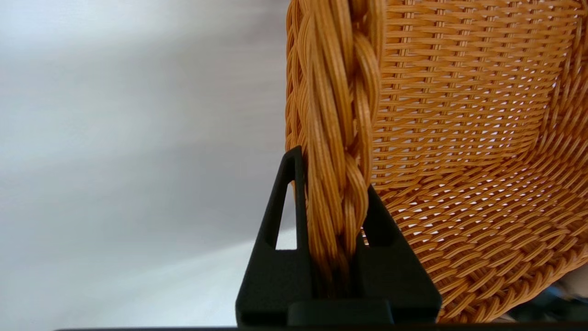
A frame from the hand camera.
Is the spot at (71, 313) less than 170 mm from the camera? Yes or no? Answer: no
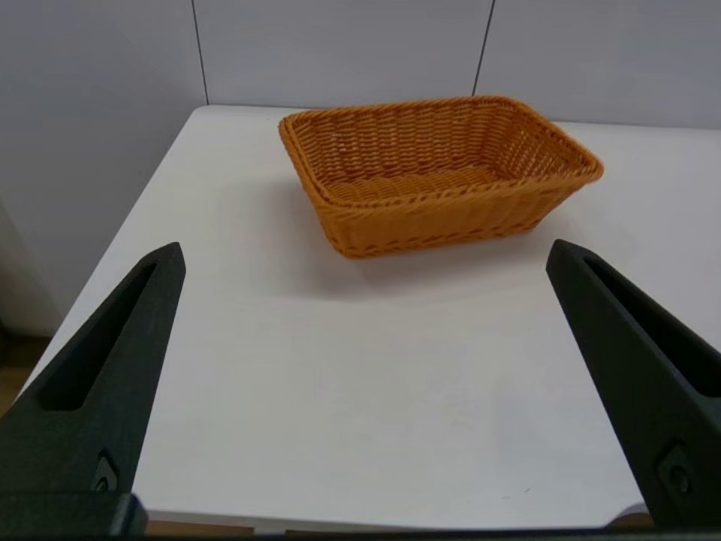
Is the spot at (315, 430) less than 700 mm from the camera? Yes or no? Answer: yes
